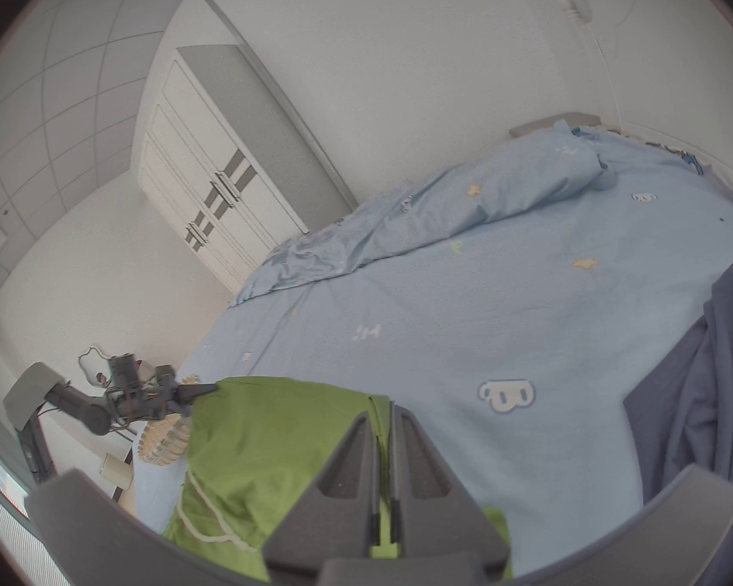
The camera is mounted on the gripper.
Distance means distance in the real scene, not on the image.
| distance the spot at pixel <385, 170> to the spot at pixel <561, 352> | 150.7 centimeters |
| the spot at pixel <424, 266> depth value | 40.9 centimeters |
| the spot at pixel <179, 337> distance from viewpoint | 211.8 centimeters |
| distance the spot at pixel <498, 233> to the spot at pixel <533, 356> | 25.3 centimeters |
